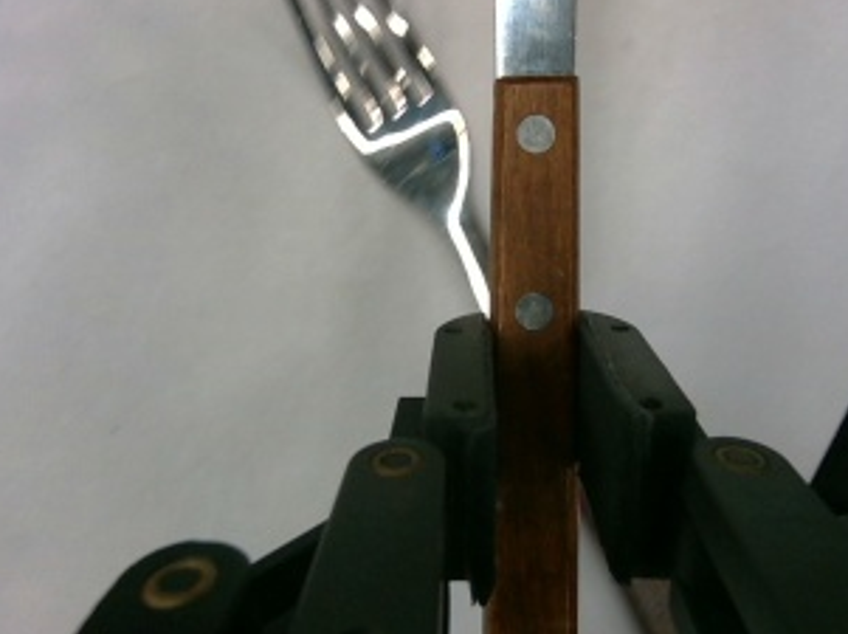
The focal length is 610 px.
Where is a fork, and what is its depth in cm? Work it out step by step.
Position in the image: (401, 119)
Endpoints: (365, 159), (460, 110)
Apparent size = sqrt((460 - 365)**2 + (159 - 110)**2) = 107 px
Physical size ~ 2.5 cm
Distance = focal length * physical size / apparent size = 610 * 2.5 / 107 = 14.3 cm
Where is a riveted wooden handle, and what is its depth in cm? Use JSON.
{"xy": [533, 218], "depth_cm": 8.5}
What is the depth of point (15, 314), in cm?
13.9
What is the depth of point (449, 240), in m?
0.143
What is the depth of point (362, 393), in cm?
14.2
